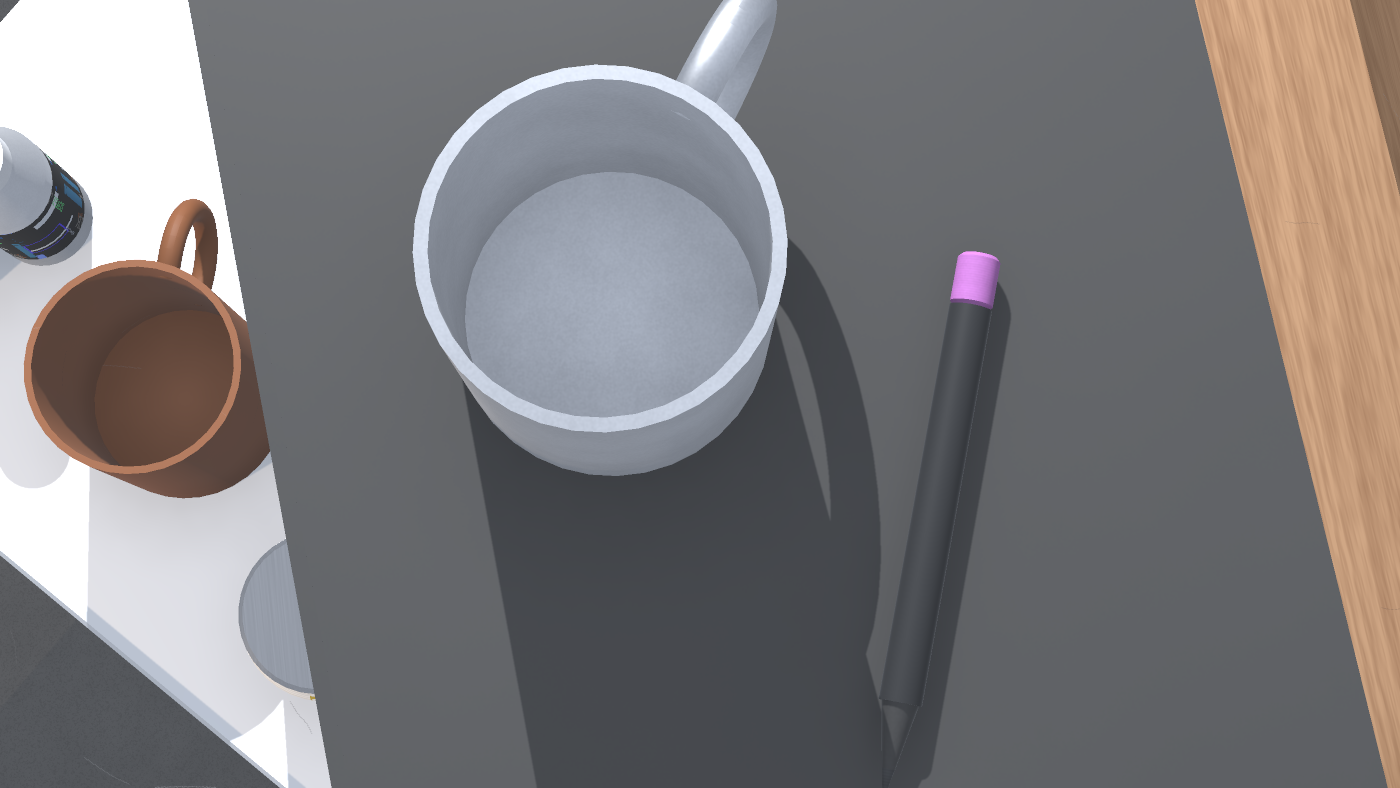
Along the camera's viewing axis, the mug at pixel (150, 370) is one hundred three centimetres out.
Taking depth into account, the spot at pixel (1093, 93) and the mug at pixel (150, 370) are fifty-nine centimetres apart.
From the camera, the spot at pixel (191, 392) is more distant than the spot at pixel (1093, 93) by forty-eight centimetres.
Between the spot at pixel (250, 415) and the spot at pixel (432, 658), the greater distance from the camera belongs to the spot at pixel (250, 415).
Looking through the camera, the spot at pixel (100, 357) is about one hundred two centimetres away.
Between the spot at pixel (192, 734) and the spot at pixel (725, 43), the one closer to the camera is the spot at pixel (725, 43).
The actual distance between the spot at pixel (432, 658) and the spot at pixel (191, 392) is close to fifty-three centimetres.
